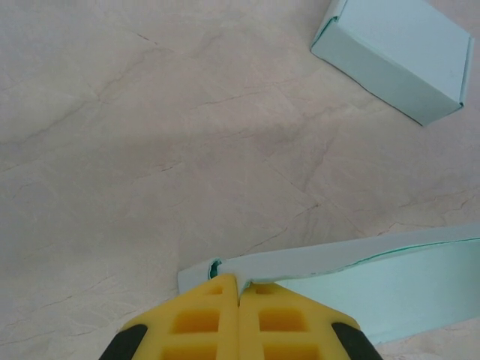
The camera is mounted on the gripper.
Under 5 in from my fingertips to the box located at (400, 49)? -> Nope
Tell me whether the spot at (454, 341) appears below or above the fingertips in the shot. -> Below
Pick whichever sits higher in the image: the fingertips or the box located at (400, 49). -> The box located at (400, 49)
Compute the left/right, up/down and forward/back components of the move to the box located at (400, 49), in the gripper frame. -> Right by 6.1 in / up by 2.5 in / forward by 9.1 in
